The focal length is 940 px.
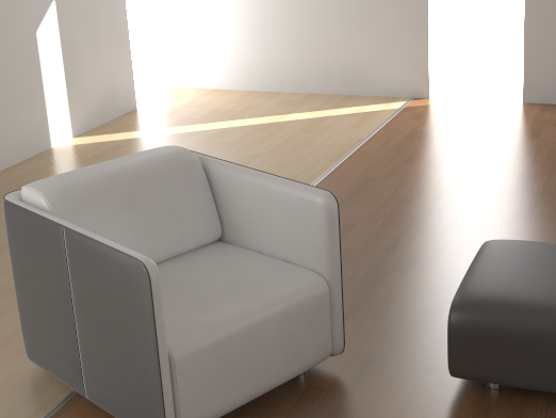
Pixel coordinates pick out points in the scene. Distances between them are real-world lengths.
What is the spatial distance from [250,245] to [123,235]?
1.54ft

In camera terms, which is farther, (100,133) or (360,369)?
(100,133)

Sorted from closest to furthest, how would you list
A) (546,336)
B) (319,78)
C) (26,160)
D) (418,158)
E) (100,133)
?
(546,336)
(418,158)
(26,160)
(100,133)
(319,78)

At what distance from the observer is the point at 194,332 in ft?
9.46

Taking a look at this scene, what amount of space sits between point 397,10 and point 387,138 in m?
1.30

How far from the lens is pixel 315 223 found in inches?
125

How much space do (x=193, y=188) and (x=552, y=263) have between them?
132 centimetres

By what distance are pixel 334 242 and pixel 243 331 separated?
0.44m

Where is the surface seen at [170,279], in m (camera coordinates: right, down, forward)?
(-0.36, 0.24, 3.26)

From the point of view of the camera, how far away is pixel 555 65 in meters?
6.55

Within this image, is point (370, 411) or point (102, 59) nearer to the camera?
point (370, 411)

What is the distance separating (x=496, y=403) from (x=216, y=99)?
15.4ft

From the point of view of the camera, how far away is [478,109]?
6.63 m

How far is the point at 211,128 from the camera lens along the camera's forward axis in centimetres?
655

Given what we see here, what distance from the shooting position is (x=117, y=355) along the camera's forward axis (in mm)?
2938

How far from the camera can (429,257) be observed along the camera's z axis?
4225 mm

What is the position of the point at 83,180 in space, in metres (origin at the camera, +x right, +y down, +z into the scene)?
(-0.66, -0.10, 3.29)

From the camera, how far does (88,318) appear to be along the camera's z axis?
9.90ft

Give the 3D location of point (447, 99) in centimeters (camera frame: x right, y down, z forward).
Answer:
(127, -81, 694)

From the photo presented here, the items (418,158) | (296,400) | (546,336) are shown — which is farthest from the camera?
(418,158)

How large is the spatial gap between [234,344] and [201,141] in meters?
3.43

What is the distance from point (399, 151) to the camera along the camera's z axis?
577cm

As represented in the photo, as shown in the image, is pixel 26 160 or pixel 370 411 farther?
pixel 26 160
